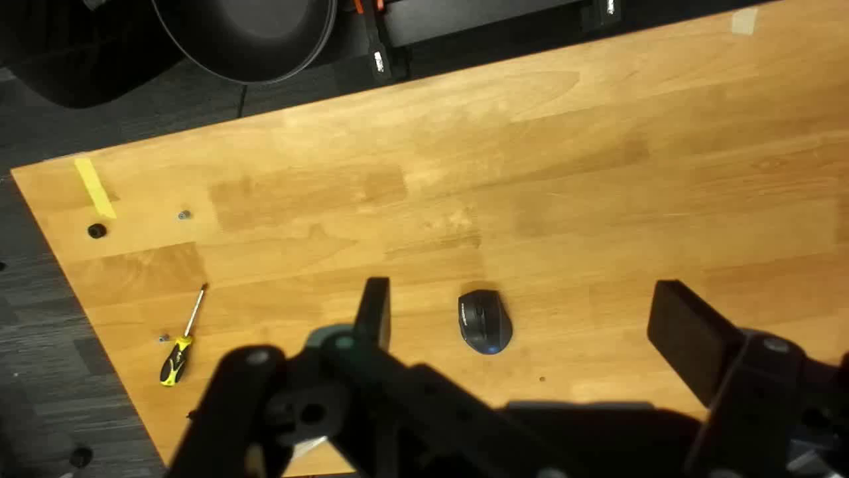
Q1. camera to the yellow-handled screwdriver distance pls
Measure in centimeters. Tell me briefly.
A1. Somewhere near 75.5 cm.

Q2. Does the mouse measure wider than 20 cm across? True or false?
A2. False

Q3. What would the mouse measure tip to tip? Measure in centimeters. Answer in a sentence.
A3. I'd say 9.9 cm.

